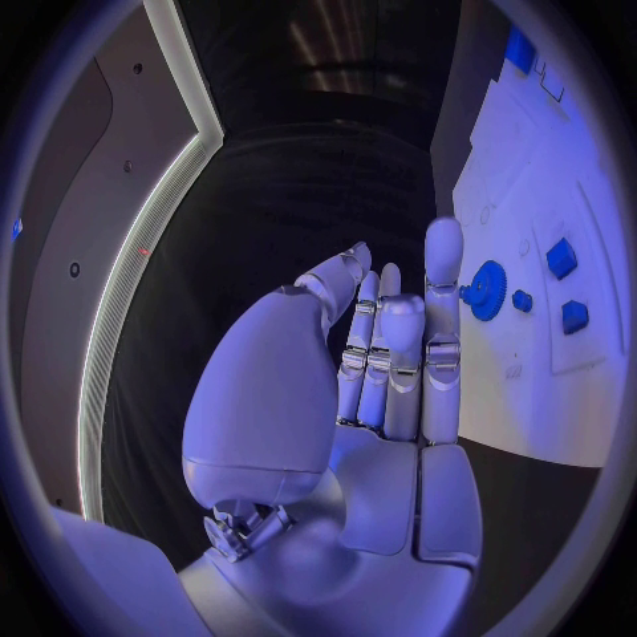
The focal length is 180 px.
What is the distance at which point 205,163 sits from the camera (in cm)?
113.5

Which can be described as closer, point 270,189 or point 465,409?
point 465,409

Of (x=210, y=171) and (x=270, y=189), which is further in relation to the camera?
(x=210, y=171)

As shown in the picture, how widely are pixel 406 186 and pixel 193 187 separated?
154.1 cm

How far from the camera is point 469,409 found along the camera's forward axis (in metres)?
0.184

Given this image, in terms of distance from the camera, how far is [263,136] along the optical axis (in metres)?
1.011

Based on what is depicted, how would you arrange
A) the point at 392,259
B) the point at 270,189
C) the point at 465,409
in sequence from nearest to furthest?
the point at 465,409
the point at 392,259
the point at 270,189

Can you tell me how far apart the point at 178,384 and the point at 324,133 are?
1374 mm

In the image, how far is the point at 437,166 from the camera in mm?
383

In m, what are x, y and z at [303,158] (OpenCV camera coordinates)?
(-0.100, -0.708, 0.846)

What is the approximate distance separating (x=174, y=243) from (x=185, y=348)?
0.685 metres

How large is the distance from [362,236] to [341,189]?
24.0cm

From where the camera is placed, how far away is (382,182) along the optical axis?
710 mm

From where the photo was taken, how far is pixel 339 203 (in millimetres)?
729

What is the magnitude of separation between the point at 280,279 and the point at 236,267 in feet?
0.829

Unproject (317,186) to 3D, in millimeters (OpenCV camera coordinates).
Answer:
(-17, -507, 776)

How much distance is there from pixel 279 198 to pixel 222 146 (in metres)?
1.025

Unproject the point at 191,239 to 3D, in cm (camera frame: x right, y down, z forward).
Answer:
(-82.3, -40.4, 93.4)

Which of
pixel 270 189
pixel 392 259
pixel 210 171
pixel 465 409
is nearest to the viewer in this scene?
pixel 465 409

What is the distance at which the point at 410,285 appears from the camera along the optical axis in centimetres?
59.4

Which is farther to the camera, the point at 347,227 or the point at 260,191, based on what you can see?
the point at 260,191

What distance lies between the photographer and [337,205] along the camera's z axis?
72.8 cm

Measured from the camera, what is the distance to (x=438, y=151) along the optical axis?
0.374 metres
